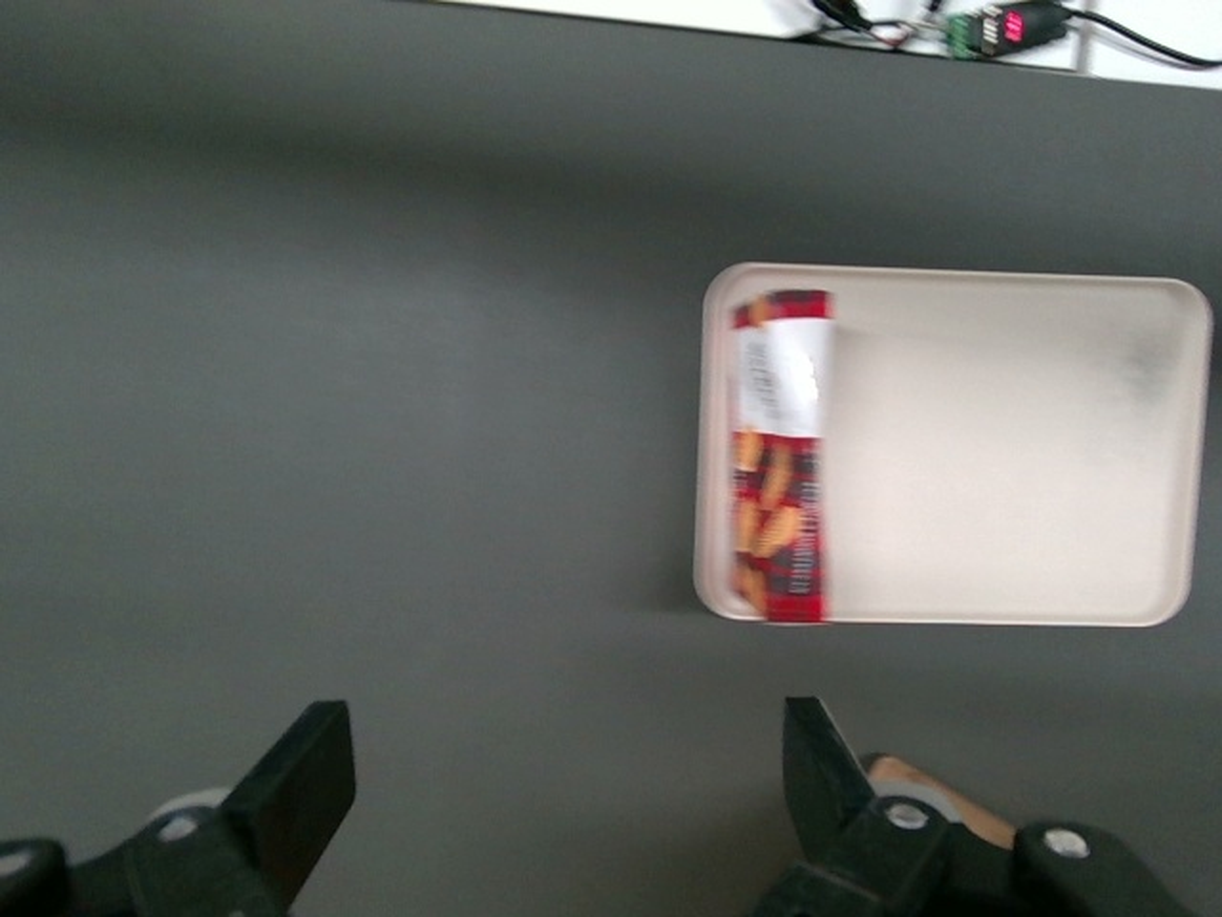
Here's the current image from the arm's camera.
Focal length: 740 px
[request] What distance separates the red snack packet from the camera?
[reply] 0.454 metres
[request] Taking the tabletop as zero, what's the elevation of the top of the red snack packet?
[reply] 0.108 metres
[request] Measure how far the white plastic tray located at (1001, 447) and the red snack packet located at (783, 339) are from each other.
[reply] 0.232 metres
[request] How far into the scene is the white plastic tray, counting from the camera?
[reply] 0.565 metres
